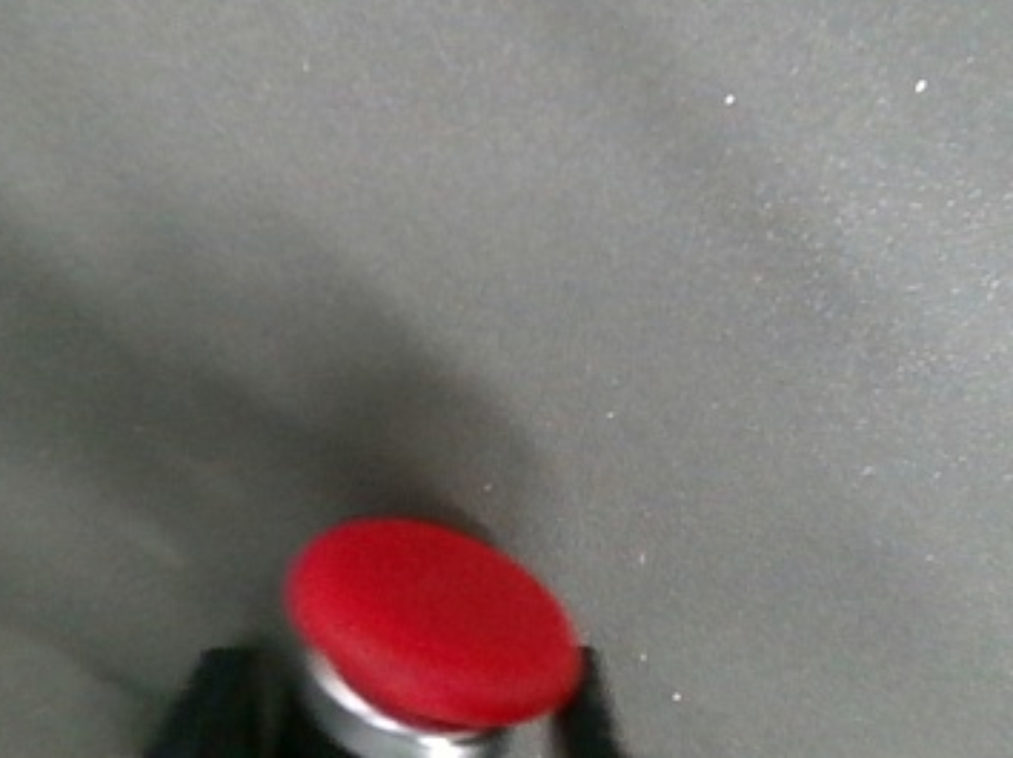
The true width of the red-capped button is 4 cm.
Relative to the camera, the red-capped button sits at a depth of 14 cm.
